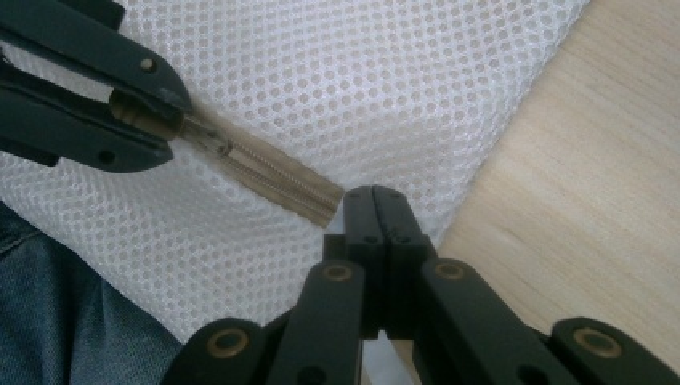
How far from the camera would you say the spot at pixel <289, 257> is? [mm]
109 mm
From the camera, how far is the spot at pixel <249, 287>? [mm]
111 mm
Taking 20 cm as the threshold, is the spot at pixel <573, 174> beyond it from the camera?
nope
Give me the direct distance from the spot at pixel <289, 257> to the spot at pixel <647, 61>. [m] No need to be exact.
0.12 m
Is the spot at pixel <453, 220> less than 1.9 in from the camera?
nope
